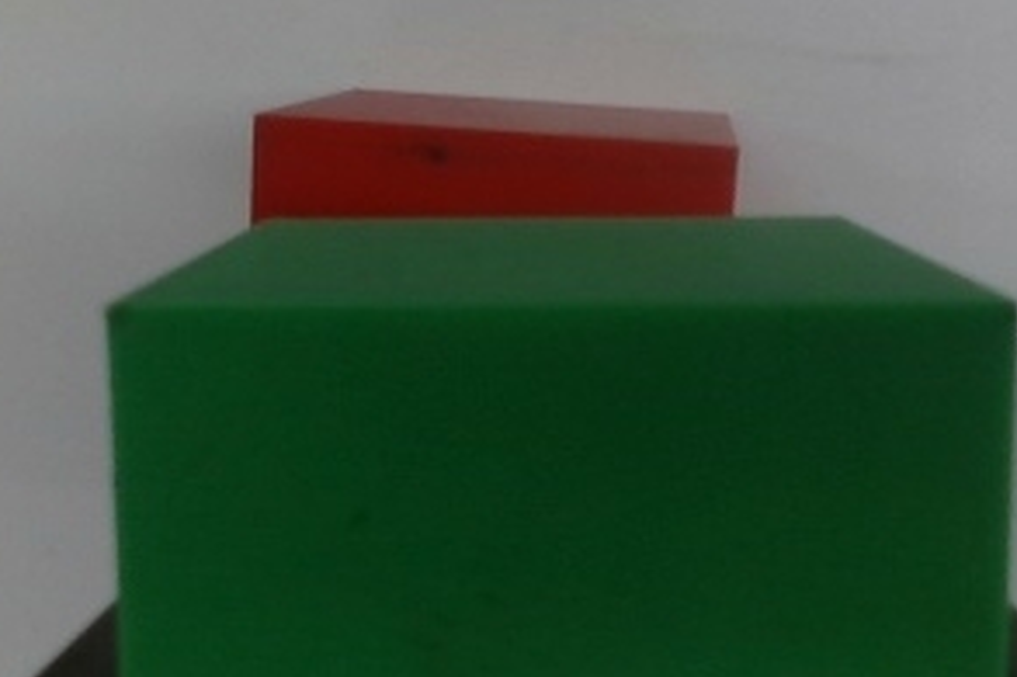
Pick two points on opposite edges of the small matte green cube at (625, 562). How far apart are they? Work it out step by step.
Actual size ≈ 5.3 cm
Endpoints: (119, 562), (1008, 562)
Apparent size = 1008 − 119 = 889 px
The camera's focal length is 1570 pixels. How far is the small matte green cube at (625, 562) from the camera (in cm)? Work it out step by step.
Depth = focal length × actual size / apparent size = 1570 × 5.3 / 889 = 9.4 cm
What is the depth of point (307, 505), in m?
0.09
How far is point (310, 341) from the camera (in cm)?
9.0
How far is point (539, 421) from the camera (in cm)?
9.1
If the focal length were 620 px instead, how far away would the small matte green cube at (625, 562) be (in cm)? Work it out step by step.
Depth = focal length × actual size / apparent size = 620 × 5.3 / 889 = 3.7 cm
